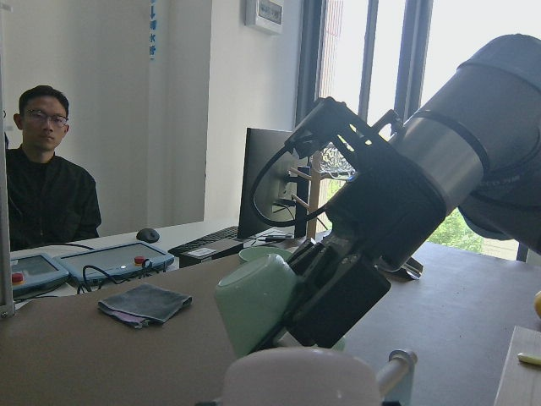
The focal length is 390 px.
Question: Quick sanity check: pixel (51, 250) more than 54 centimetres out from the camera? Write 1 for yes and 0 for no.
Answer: 1

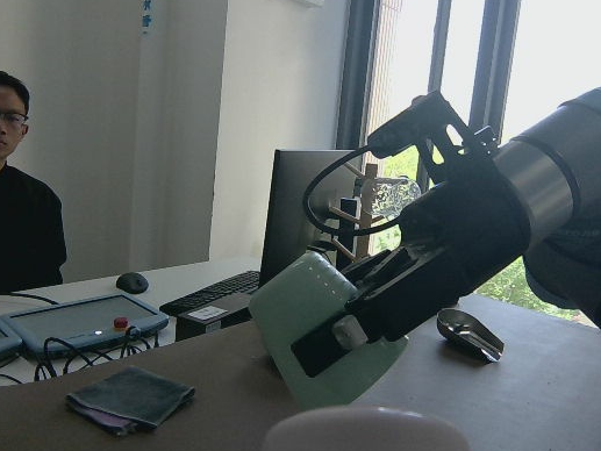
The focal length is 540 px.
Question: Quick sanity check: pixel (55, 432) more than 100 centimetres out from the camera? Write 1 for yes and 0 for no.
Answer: 0

